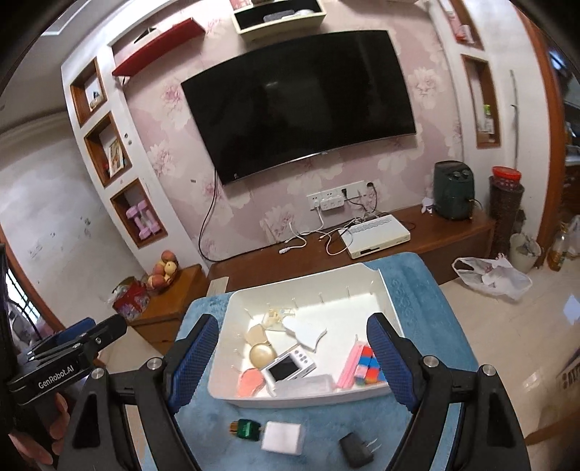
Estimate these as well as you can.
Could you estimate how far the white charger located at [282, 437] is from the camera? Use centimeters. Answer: 24.6 cm
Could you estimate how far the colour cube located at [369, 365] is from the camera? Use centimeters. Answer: 28.1 cm
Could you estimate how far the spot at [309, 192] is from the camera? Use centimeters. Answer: 114.4 cm
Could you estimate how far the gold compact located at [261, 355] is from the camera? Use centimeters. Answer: 38.9 cm
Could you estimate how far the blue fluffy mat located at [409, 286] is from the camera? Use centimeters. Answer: 42.6 cm
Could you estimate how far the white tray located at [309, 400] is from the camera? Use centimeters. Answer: 26.1 cm
